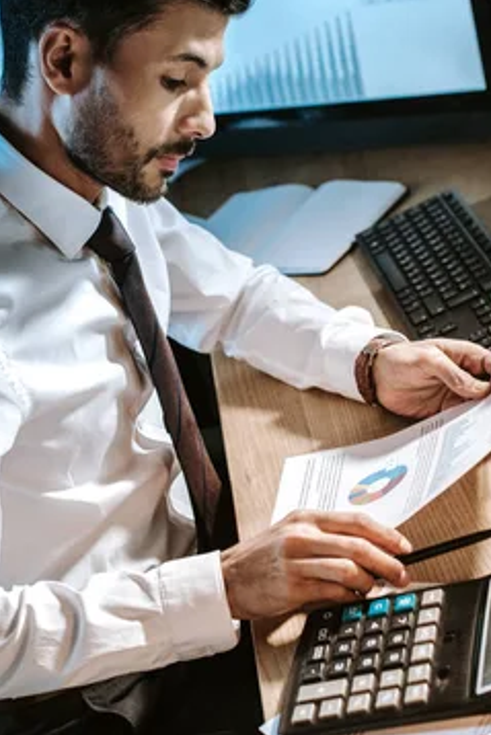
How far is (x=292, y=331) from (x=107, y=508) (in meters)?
0.34

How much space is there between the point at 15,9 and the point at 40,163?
16 centimetres

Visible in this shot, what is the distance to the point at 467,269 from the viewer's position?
159 centimetres

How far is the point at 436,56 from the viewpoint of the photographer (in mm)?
1916

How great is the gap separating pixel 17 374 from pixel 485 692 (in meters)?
0.56

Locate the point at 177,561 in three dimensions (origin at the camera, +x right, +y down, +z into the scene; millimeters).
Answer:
(-61, 174, 1221)

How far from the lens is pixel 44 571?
1333mm

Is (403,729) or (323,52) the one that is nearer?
(403,729)

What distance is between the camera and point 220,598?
46.5 inches

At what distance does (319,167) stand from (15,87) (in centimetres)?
80

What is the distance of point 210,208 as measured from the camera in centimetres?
208

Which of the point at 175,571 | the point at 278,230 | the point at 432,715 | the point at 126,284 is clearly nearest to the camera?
the point at 432,715

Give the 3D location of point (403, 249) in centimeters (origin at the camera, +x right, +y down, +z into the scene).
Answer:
(20, -15, 172)

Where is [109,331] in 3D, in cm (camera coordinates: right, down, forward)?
(-14, -4, 144)

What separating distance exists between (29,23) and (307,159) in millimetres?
876

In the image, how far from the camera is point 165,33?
4.24 ft

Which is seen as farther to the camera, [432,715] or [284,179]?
[284,179]

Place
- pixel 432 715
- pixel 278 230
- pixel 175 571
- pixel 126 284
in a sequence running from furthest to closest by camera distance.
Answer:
pixel 278 230
pixel 126 284
pixel 175 571
pixel 432 715

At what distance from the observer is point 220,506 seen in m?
1.58

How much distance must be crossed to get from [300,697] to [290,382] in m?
0.57

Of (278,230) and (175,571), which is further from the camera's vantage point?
(278,230)

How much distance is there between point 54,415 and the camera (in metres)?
1.34

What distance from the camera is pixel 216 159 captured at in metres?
2.24
